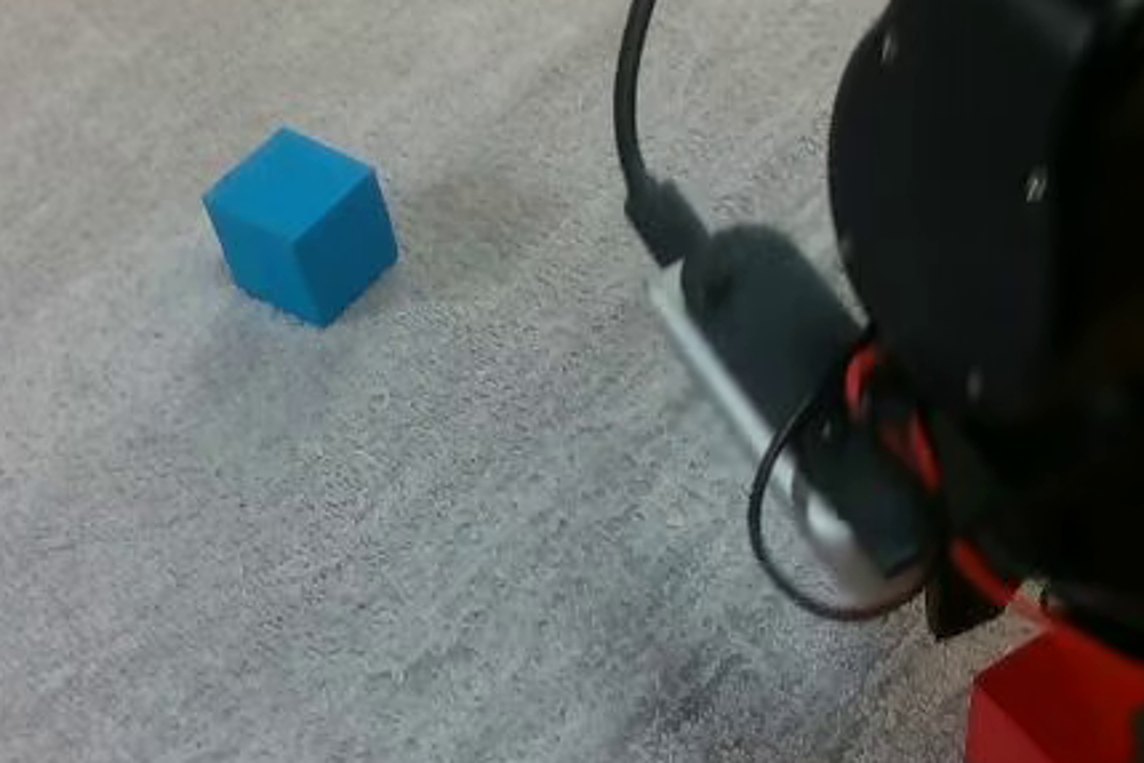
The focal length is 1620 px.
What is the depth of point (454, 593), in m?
0.467
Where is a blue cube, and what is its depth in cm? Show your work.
Pixel: (302, 225)
Endpoints: (244, 162), (363, 288)
Size in pixels = √((363 − 244)² + (288 − 162)²) = 173 px
True size ≈ 5.4 cm
Depth = focal length × true size / size in pixels = 1620 × 5.4 / 173 = 50.6 cm
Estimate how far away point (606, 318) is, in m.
0.530
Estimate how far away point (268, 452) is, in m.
0.504
